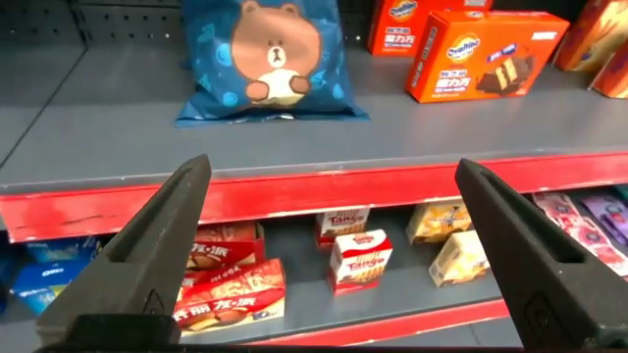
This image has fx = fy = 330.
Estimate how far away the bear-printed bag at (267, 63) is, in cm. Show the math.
Actual size ≈ 16.1 cm
Edge pixels: (190, 63), (344, 63)
Size in pixels = 344 − 190 = 154 px
Depth = focal length × actual size ÷ size in pixels = 330 × 16.1 ÷ 154 = 34.5 cm
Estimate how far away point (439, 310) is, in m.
0.669
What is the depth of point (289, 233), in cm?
74.1
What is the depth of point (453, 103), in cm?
44.1
